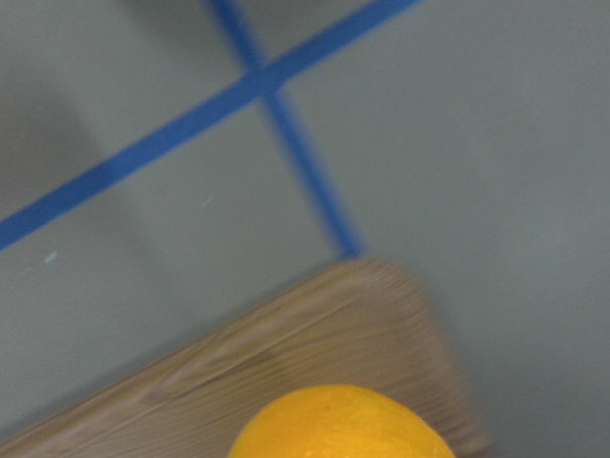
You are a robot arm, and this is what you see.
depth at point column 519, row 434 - 22.4 cm
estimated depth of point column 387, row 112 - 21.2 cm
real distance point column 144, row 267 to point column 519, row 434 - 19.3 cm
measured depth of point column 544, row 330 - 22.3 cm
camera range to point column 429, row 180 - 21.5 cm
